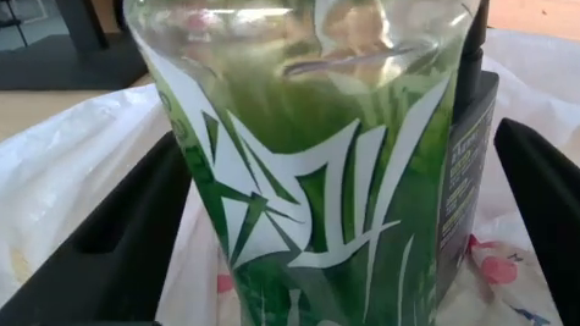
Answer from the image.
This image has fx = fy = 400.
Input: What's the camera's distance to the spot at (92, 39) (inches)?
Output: 21.0 in.
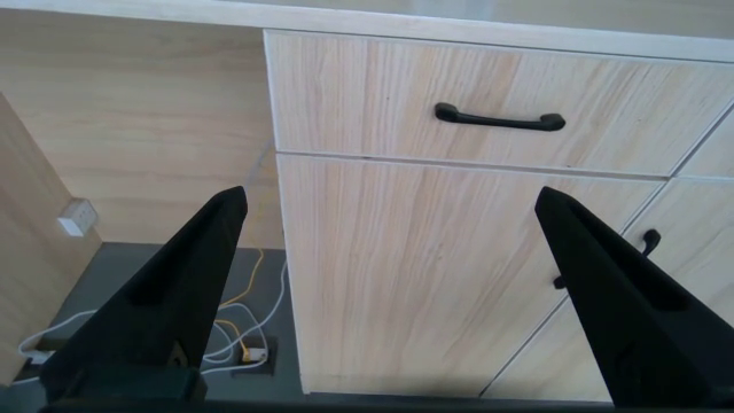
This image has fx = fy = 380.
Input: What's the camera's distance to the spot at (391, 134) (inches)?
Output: 14.3 in.
